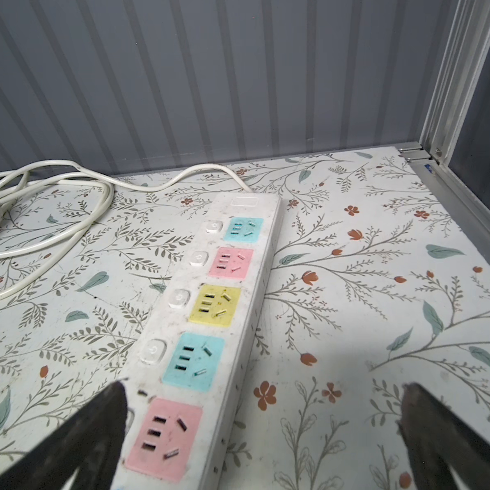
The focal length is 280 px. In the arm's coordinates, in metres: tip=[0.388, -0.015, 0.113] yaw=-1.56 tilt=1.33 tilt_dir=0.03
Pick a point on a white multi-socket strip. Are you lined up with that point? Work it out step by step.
White multi-socket strip: pixel (184, 370)
Where the gripper would land if it went straight down: (276, 476)
Gap right in the picture ≈ -0.057 m
Gap up in the picture ≈ 0.049 m
Picture right, in the arm's axes = (cos(yaw), sin(yaw)) = (cos(-1.56), sin(-1.56)) = (0.011, -1.000)
Picture up, in the arm's axes = (-sin(yaw), cos(yaw)) = (1.000, 0.011)
Move = gap right · picture right + gap up · picture up = -0.057 · (0.011, -1.000) + 0.049 · (1.000, 0.011) = (0.048, 0.058) m
Goal = tip + move = (0.388, -0.015) + (0.048, 0.058) = (0.436, 0.043) m
Length of the move = √(0.048² + 0.058²) = 0.075 m
Lined up (within 0.02 m)? 0.075 ≥ 0.02, so no
